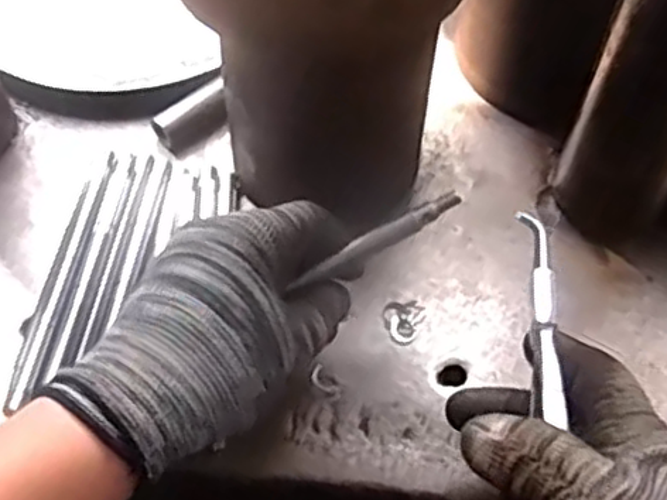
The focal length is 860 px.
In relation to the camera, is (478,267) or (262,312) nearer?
(262,312)

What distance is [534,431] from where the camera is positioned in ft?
0.99

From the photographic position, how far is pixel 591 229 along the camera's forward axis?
0.50 meters

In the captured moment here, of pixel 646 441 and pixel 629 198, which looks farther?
pixel 629 198

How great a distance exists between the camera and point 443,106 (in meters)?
0.55

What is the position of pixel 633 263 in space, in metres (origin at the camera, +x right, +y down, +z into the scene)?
(0.167, 0.006, 0.495)

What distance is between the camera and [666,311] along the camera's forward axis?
0.48 metres

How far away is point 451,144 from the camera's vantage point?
53.7 centimetres

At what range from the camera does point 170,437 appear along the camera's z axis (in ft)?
1.11

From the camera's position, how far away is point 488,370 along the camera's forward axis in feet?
1.50

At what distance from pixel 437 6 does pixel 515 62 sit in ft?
0.53

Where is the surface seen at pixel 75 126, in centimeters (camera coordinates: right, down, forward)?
(-16.5, -7.9, 54.0)

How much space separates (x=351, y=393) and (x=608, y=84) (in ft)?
0.67

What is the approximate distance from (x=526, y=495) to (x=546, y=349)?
7.1cm

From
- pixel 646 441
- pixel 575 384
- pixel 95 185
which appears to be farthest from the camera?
pixel 95 185

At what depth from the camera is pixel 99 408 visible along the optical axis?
1.092ft

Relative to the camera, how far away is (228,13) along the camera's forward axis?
0.37 m

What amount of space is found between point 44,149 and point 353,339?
232 millimetres

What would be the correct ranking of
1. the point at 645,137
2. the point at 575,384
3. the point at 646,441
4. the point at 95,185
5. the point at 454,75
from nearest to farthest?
the point at 646,441
the point at 575,384
the point at 645,137
the point at 95,185
the point at 454,75

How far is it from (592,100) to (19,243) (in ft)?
1.08

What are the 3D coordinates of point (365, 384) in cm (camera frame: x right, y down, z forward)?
(1.6, 6.8, 45.3)

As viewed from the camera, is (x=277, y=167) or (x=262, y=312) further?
(x=277, y=167)

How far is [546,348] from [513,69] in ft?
0.77
